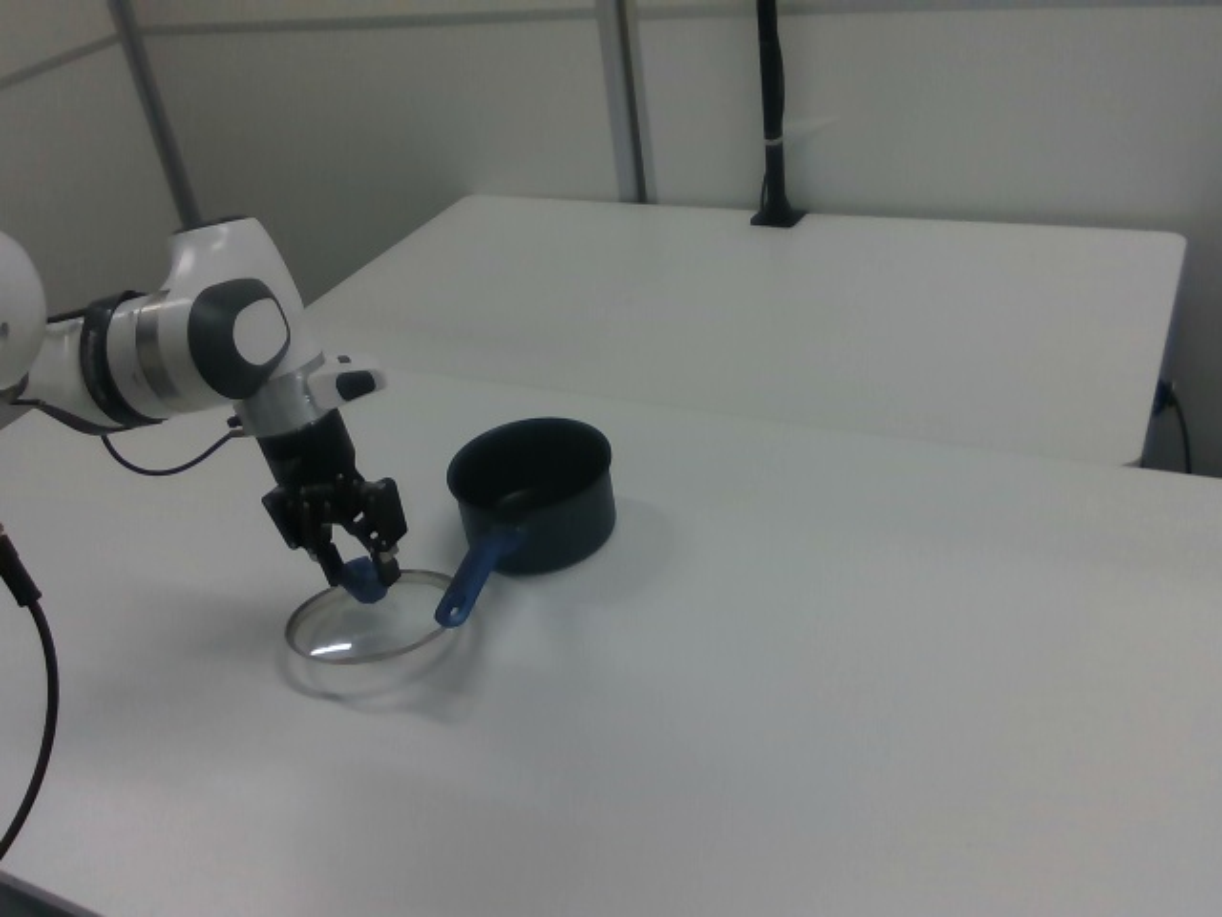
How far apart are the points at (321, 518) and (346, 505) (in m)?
0.04
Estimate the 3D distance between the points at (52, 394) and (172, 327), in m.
0.10
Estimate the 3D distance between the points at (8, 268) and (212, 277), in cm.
23.2
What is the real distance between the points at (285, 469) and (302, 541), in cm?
11.2
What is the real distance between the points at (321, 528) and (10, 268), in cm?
45.3
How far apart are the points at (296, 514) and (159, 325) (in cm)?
28.0
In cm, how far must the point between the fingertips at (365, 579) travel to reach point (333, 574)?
3.3
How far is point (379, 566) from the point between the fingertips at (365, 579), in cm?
4.3
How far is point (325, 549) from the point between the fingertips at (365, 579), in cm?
4.8
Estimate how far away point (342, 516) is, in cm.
104.0
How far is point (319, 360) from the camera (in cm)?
100.0
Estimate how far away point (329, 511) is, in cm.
104.0
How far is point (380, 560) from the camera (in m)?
1.06
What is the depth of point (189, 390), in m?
0.88
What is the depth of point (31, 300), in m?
0.68
